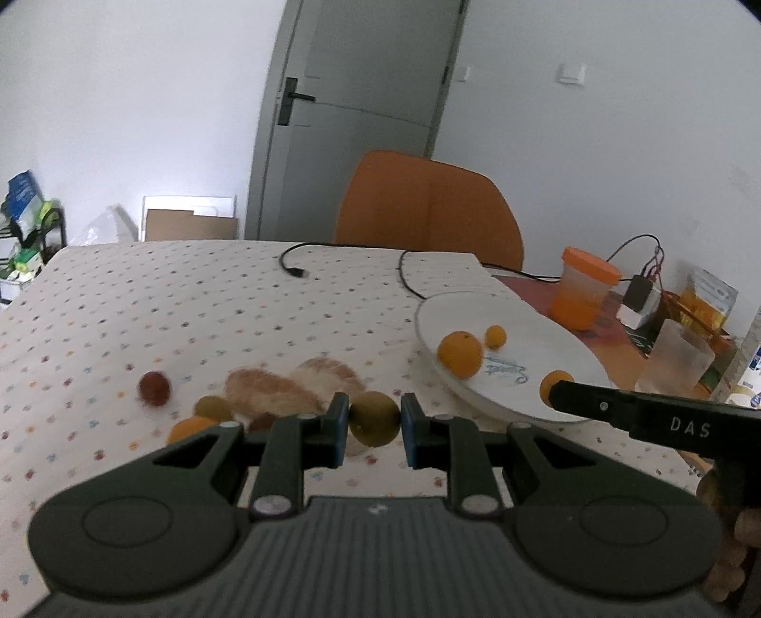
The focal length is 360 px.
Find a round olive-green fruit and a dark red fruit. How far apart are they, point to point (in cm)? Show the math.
Round olive-green fruit: at (373, 419), depth ≈ 13.9 cm
Dark red fruit: at (153, 387), depth ≈ 19.5 cm
Gap across the image ≈ 14.5 cm
Depth gap = 19.5 − 13.9 = 5.6 cm
Straight-line distance = √(gap across the image² + depth gap²) = √(14.5² + 5.6²) = 15.5 cm
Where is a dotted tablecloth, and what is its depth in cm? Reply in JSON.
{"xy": [189, 309], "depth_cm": 30.3}
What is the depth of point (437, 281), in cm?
48.2
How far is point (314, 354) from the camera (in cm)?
29.0
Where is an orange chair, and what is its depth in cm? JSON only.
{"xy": [427, 210], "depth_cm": 76.8}
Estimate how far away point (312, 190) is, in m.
1.552
